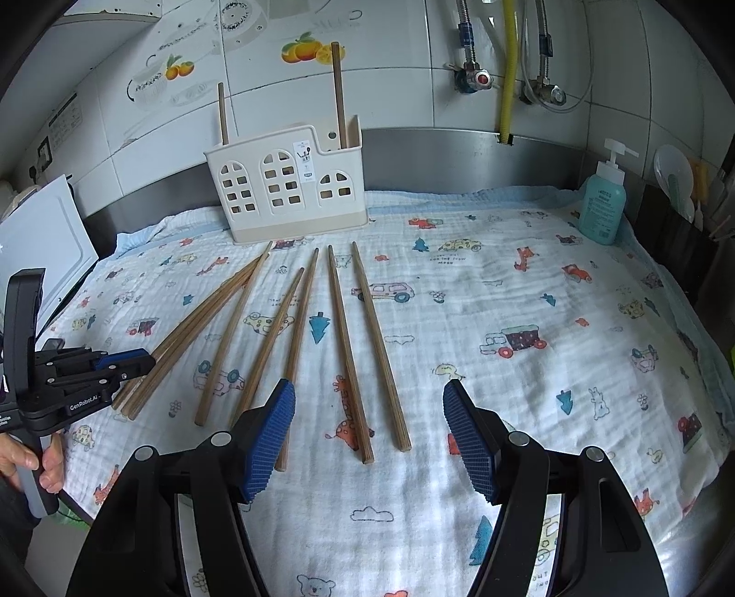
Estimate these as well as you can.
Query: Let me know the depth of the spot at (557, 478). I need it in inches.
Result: 2.3 inches
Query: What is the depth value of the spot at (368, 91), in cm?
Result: 34.5 centimetres
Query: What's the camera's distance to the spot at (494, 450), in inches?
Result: 2.7 inches
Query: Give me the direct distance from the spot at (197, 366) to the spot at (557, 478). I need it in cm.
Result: 24.8 centimetres
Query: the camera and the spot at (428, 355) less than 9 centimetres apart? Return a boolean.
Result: false
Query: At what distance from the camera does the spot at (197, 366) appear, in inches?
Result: 8.1 inches
